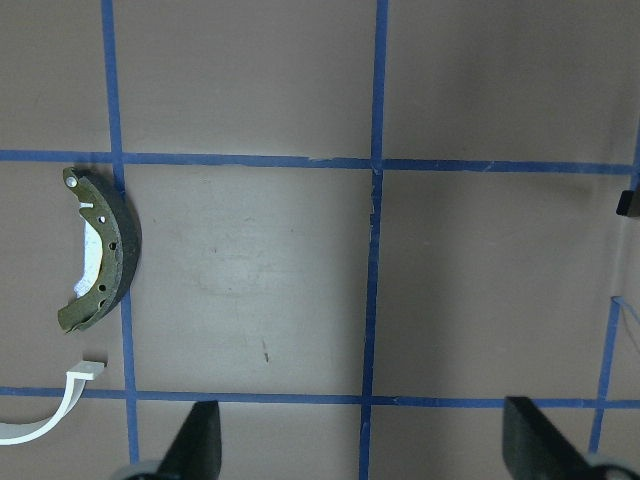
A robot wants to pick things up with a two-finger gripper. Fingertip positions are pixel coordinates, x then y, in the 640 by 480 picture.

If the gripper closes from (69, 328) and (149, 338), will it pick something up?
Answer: No

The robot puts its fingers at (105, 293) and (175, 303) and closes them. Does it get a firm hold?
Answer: No

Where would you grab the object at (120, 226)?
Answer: [[76, 248], [148, 257]]

